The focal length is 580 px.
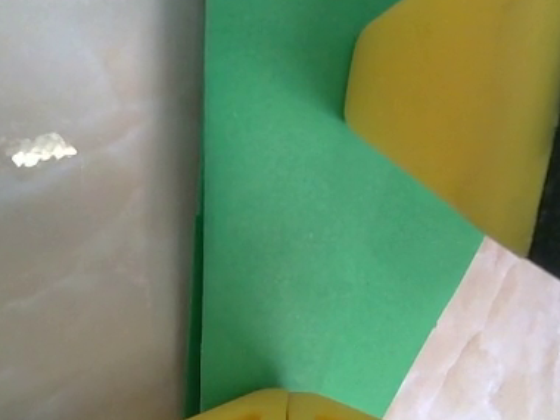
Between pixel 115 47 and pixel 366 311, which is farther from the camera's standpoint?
pixel 366 311

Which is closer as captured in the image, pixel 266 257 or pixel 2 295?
pixel 2 295

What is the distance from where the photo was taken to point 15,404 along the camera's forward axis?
0.242 ft

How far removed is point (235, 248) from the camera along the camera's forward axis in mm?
89

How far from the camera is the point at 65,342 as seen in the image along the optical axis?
0.254ft

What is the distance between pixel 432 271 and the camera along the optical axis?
0.397 ft

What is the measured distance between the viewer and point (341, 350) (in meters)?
0.107

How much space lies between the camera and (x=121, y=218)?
0.081 metres

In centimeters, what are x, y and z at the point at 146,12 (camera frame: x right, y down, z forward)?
(-1.9, -2.8, 8.1)

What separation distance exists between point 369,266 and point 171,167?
43 mm

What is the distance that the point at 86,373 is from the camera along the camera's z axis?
0.080 metres

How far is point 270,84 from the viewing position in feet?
0.288

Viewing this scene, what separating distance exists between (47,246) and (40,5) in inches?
1.19

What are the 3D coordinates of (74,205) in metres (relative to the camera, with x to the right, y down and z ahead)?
(-0.027, -0.001, 0.077)

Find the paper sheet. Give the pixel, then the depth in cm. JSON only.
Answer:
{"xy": [295, 143], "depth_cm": 9.3}

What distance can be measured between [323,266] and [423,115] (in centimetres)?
3.9

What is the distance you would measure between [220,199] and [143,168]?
0.039 ft

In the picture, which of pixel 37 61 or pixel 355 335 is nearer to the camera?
pixel 37 61
